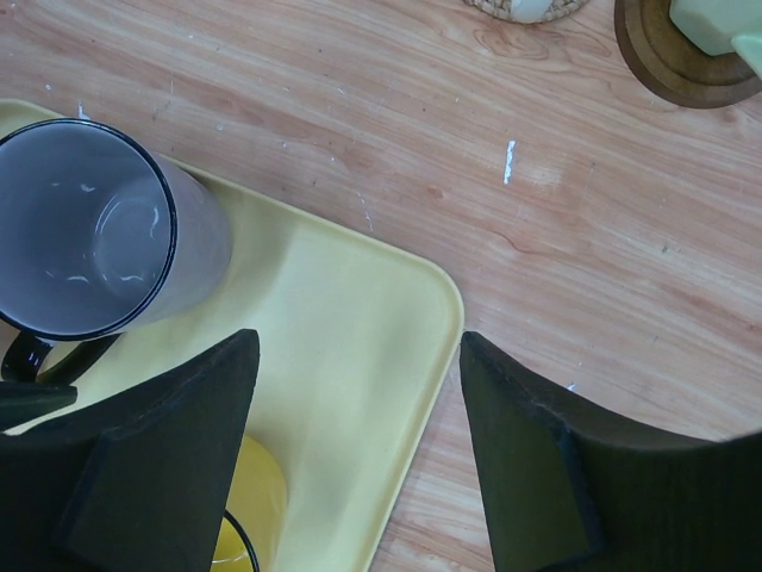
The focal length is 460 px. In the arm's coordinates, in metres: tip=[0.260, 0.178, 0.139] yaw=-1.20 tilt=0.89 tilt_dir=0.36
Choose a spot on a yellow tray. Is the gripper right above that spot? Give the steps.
Yellow tray: pixel (355, 316)
Where the gripper would land: (362, 321)
Gap right in the image ≈ -0.004 m
Gap up in the image ≈ 0.003 m
Image right, in the arm's axes = (cos(yaw), sin(yaw)) = (cos(-1.20), sin(-1.20)) = (0.362, -0.932)
Image up, in the arm's axes = (-sin(yaw), cos(yaw)) = (0.932, 0.362)
Move = gap right · image right + gap up · image up = -0.004 · (0.362, -0.932) + 0.003 · (0.932, 0.362) = (0.001, 0.005) m
Goal = tip + move = (0.260, 0.178) + (0.001, 0.005) = (0.261, 0.183) m
Length of the move = √(0.001² + 0.005²) = 0.005 m
Lined up (within 0.02 m)? 0.005 < 0.02, so yes
